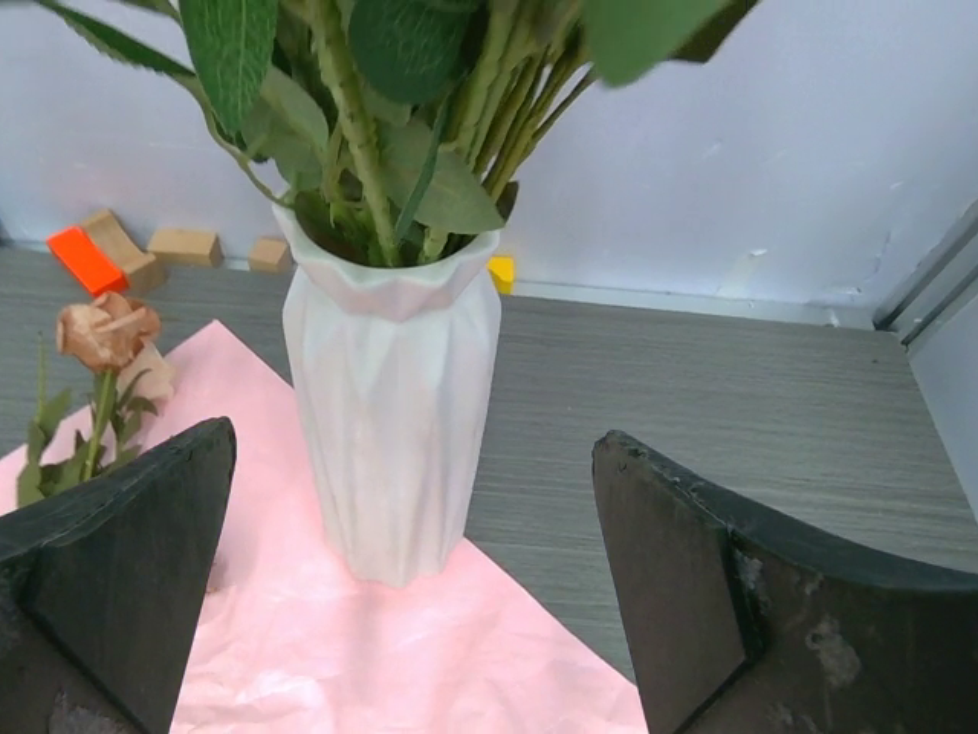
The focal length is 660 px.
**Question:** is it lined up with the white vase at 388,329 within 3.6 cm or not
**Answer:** Yes.

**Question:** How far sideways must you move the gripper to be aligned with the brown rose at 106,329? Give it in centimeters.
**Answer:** 16.5 cm to the left.

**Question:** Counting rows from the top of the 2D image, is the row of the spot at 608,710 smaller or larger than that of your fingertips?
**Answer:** Larger.

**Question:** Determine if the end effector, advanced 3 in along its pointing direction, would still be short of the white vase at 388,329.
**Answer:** No.

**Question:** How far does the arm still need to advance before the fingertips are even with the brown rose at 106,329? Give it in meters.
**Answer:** 0.155 m.

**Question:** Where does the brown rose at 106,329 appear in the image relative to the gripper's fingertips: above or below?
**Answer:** Above.

